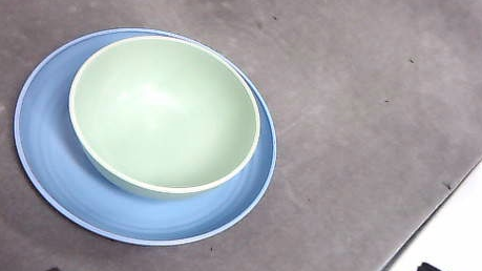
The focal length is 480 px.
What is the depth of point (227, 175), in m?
0.347
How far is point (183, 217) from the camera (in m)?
0.364
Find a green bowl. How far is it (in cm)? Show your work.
Pixel: (165, 117)
Endpoints: (74, 130), (254, 100)
Size in the image = sqrt((254 - 74)^2 + (130 - 100)^2) = 182 px
Physical size: about 14.0 cm
Depth = focal length * physical size / size in the image = 480 * 14.0 / 182 = 36.9 cm
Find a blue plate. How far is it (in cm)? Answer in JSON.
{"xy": [56, 163], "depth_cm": 35.9}
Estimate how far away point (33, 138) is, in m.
0.354
